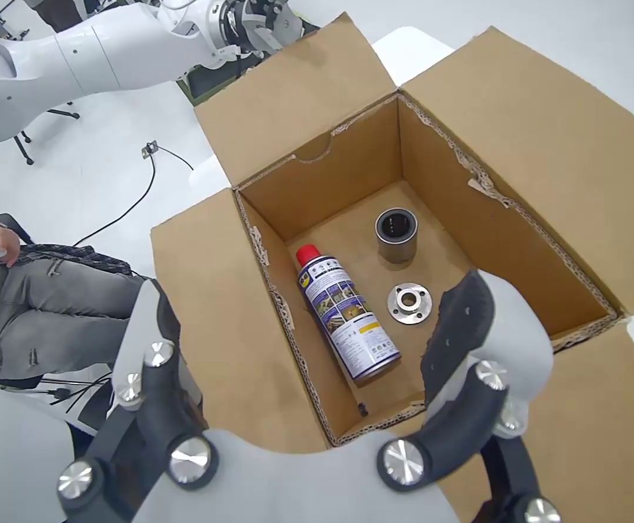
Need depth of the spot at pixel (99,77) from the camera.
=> That's 14.1 in.
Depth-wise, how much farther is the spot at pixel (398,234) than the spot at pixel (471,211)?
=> It's 3.5 in farther away.
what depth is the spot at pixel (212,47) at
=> The camera is 15.3 in from the spot at pixel (212,47).
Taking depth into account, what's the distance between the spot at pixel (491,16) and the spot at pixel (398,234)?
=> ~75.8 in
